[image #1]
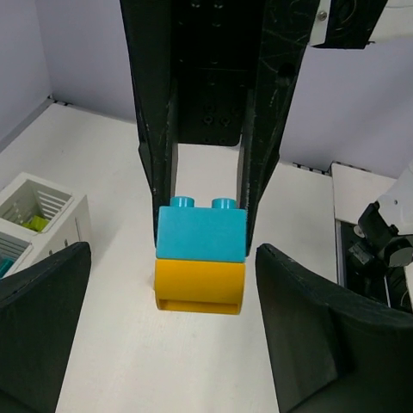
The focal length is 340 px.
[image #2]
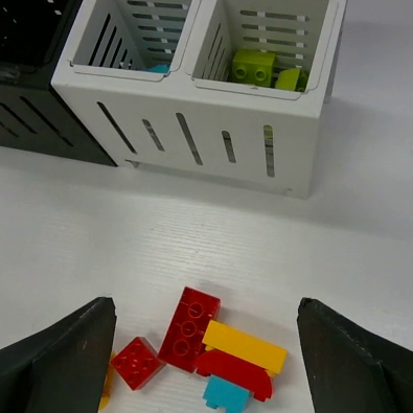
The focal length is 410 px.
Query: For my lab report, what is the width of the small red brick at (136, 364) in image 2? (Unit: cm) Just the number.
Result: 3.5
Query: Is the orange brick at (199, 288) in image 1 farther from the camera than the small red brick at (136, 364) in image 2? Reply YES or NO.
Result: NO
